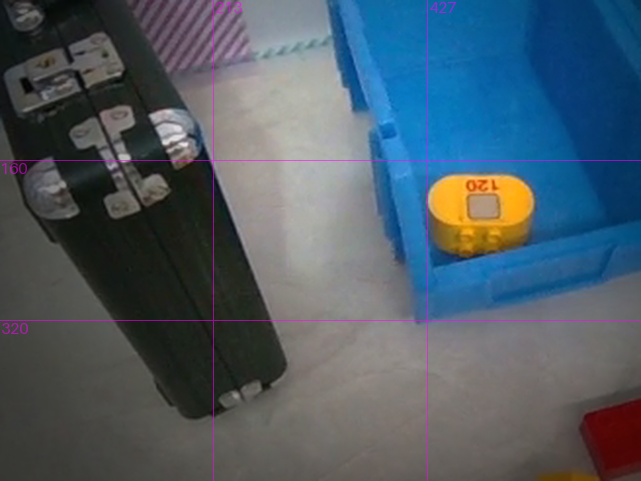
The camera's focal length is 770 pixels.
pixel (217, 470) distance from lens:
41.9 cm.
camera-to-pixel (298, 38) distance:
63.1 cm.
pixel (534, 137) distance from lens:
52.3 cm.
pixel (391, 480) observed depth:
40.2 cm.
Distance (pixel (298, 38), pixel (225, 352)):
33.5 cm.
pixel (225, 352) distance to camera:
38.0 cm.
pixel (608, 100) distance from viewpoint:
44.3 cm.
